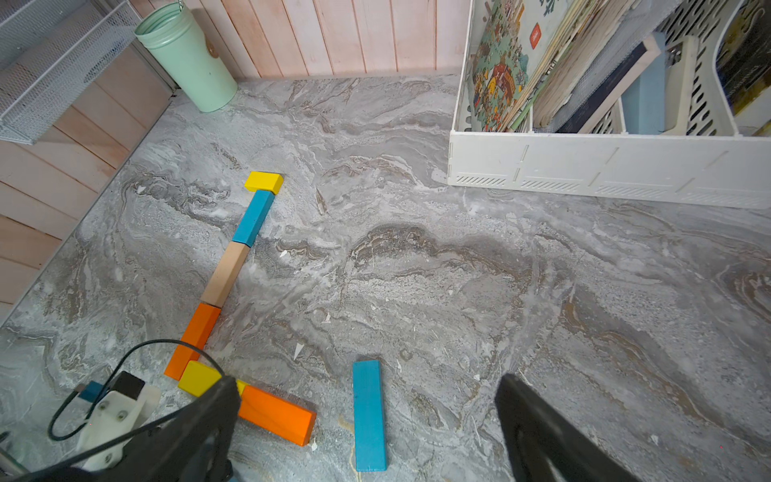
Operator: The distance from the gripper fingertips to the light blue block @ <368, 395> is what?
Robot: 21.4 cm
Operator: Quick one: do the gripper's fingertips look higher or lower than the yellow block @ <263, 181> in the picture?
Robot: Lower
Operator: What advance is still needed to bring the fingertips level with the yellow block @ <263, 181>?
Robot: 38.9 cm
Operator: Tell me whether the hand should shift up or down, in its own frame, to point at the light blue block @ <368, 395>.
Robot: Down
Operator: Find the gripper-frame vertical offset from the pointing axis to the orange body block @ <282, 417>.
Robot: Down: 20.6 cm
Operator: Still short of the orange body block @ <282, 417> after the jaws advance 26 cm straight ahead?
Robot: No
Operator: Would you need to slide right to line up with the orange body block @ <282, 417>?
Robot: No
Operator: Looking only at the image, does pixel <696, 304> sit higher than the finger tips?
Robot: Yes
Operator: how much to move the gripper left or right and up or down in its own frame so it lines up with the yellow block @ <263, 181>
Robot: Left: 18.6 cm, down: 3.8 cm
